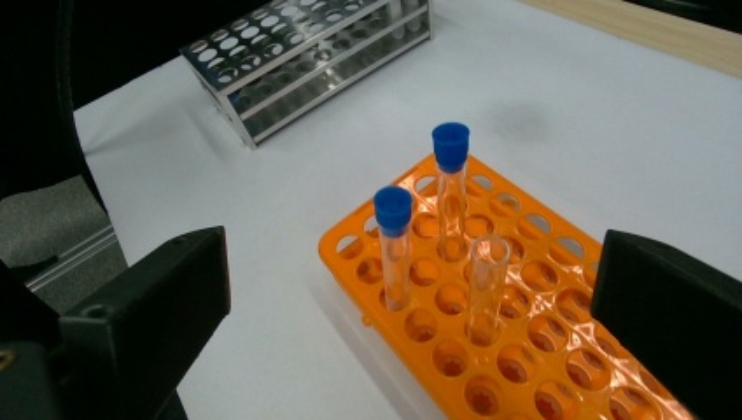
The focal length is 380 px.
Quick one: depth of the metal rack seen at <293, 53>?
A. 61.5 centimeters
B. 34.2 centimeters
B

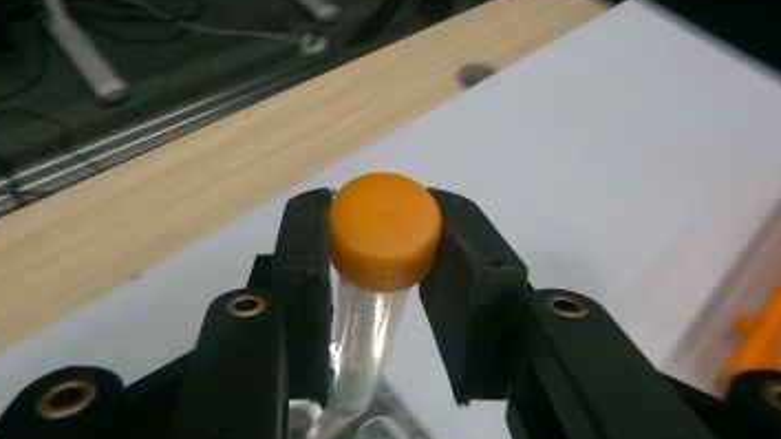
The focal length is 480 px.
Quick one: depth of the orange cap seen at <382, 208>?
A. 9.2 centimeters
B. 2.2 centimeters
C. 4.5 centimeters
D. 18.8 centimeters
A

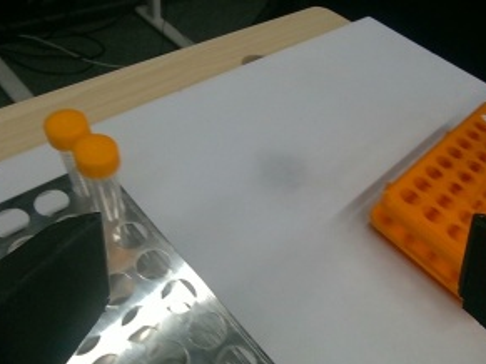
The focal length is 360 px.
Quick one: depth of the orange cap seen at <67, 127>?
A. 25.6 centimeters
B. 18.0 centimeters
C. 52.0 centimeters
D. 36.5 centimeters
B

